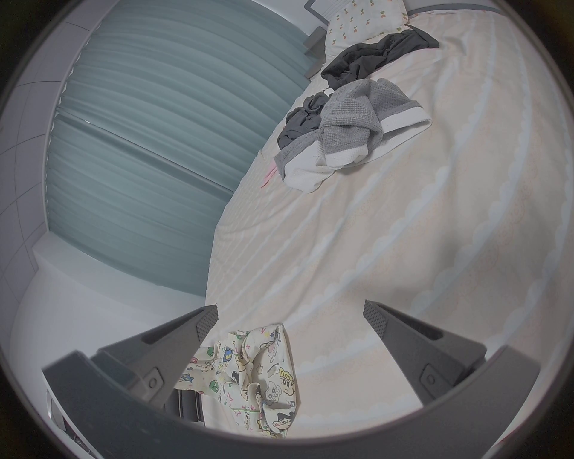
please estimate depth for the surface at x=148, y=194
Measure in cm. A rough figure will do. Format: JSON
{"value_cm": 118}
How far is the surface at x=300, y=272 from me, looking through this camera (cm)? A rough figure will do. Format: JSON
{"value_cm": 27}
depth of the surface at x=285, y=231
Measure in cm. A rough figure will do. Format: JSON
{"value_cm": 35}
